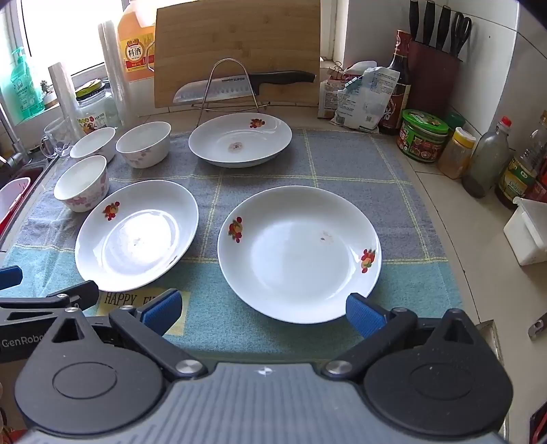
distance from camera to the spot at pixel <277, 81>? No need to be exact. I'd say 43 cm.
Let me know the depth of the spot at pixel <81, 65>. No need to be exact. Estimated at 53 cm.
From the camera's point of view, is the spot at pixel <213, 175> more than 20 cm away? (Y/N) Y
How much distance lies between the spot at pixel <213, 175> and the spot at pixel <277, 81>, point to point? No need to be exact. ~23 cm
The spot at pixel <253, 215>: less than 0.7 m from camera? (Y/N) Y
